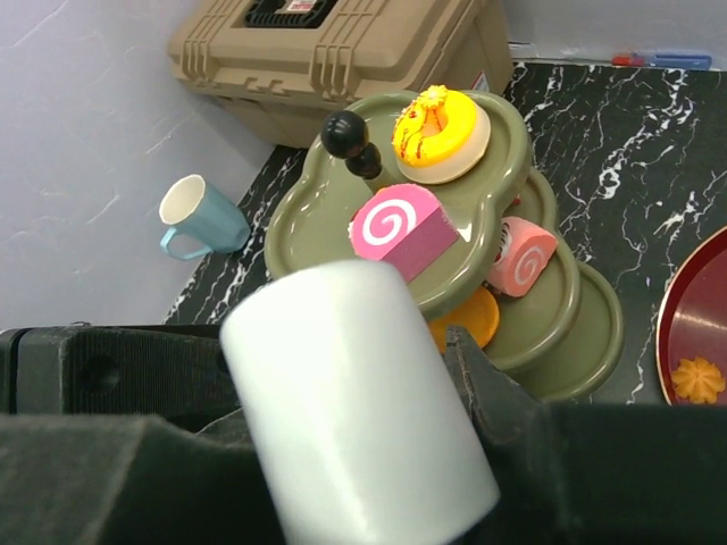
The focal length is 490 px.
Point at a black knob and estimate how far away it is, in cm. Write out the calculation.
Pixel: (343, 135)
Opposite edges: (335, 113), (364, 178)
Span in pixels = sqrt((364 - 335)**2 + (178 - 113)**2) = 71 px
Physical span ~ 4.4 cm
Depth = focal length * physical span / span in pixels = 490 * 4.4 / 71 = 30.4 cm
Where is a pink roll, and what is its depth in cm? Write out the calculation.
Pixel: (403, 233)
Opposite edges: (371, 199), (430, 263)
Span in pixels = sqrt((430 - 371)**2 + (263 - 199)**2) = 87 px
Physical span ~ 5.5 cm
Depth = focal length * physical span / span in pixels = 490 * 5.5 / 87 = 31.0 cm
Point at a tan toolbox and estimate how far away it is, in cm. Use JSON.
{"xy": [374, 45], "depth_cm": 49.2}
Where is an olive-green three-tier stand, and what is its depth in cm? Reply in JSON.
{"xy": [554, 346], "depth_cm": 37.1}
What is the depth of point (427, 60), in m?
0.501
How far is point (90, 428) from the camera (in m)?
0.033
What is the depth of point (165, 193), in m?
0.764
